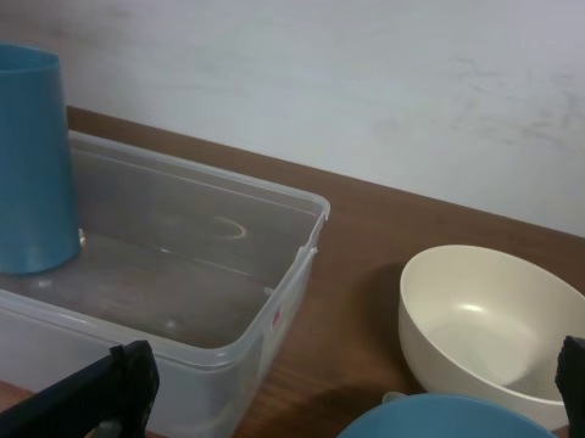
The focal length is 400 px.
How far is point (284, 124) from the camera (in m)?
0.630
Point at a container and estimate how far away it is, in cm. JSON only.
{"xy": [184, 279], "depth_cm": 36.4}
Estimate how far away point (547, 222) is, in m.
0.601
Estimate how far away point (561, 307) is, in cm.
34.3
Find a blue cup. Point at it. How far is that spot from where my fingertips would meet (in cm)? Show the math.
Where the fingertips would meet: pixel (346, 362), depth ≈ 9.5 cm
Blue cup: pixel (18, 198), depth ≈ 29.2 cm
Forward = object depth - fingertip depth = 29.2 - 9.5 = 19.7 cm
Right of the fingertips ≈ -24.5 cm
Down from the fingertips ≈ -4.9 cm
Straight-line distance = √(forward² + right² + down²) = √(19.7² + (-24.5)² + (-4.9)²) = 31.8 cm
